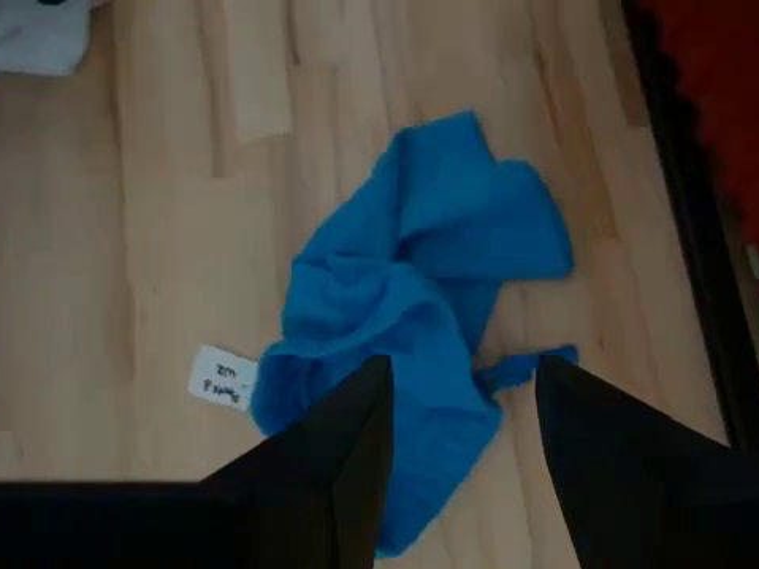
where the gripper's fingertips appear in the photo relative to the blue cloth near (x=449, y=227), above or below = below
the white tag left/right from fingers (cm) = 14.0 to the left
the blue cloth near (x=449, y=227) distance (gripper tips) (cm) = 21.8
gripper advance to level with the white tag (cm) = 21.3
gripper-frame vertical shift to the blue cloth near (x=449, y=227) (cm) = 2.1 down
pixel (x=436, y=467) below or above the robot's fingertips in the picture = below
